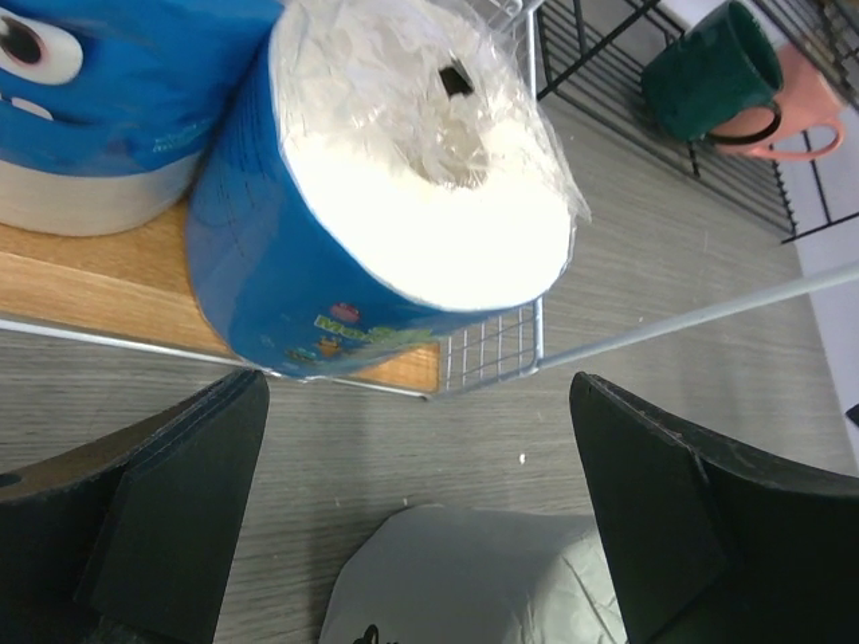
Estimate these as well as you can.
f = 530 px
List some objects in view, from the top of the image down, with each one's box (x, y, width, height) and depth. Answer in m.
1. green mug: [640, 0, 144, 145]; 0.417 m
2. black wire rack: [537, 0, 259, 236]; 0.454 m
3. blue paper towel roll: [187, 0, 397, 378]; 0.137 m
4. blue paper towel roll: [0, 0, 282, 235]; 0.125 m
5. pink mug: [713, 44, 133, 117]; 0.460 m
6. white plastic-wrapped roll: [319, 506, 306, 138]; 0.176 m

